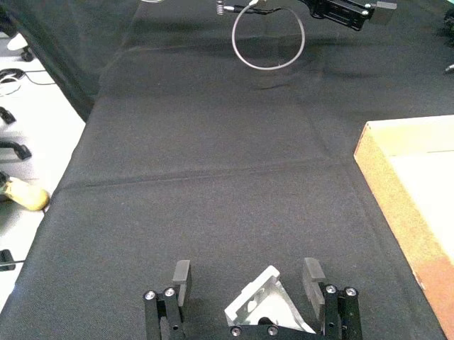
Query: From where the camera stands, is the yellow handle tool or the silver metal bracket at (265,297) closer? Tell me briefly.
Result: The silver metal bracket is the nearer one.
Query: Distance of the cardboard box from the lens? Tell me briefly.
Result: Roughly 25.2 centimeters.
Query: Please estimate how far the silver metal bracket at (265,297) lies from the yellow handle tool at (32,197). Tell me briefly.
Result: The distance is about 120.5 centimeters.
